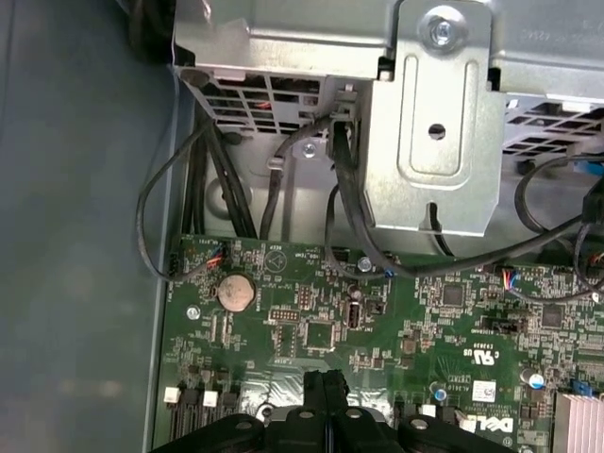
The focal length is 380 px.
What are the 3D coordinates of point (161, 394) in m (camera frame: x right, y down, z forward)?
(-0.077, 0.092, 0.208)

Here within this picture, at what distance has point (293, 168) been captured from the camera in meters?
0.23

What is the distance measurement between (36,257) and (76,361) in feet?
0.15

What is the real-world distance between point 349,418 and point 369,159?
0.272ft

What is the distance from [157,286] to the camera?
0.20m

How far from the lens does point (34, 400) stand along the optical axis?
0.11 m

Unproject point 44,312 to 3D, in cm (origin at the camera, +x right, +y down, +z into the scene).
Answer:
(-7.8, 2.5, 11.3)

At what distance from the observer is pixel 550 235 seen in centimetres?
19.5

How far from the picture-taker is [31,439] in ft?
0.37

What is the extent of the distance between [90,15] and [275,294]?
0.15 meters

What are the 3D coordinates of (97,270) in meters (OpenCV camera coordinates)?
(-0.077, 0.015, 0.142)

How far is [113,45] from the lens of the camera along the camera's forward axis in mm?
139

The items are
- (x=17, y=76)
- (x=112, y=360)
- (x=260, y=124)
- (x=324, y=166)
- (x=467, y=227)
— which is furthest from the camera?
(x=324, y=166)

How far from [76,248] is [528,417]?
243 mm

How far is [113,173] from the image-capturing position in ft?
0.48

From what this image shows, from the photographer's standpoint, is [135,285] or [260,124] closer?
[135,285]

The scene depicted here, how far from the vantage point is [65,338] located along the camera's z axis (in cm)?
12.5

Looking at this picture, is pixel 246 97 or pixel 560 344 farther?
pixel 560 344

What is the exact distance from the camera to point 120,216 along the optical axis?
0.16 metres

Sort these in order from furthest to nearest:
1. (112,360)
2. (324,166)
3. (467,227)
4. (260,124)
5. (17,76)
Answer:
(324,166) > (260,124) > (112,360) > (467,227) > (17,76)

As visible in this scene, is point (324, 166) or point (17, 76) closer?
point (17, 76)

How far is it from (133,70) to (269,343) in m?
0.15

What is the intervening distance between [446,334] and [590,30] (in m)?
0.15
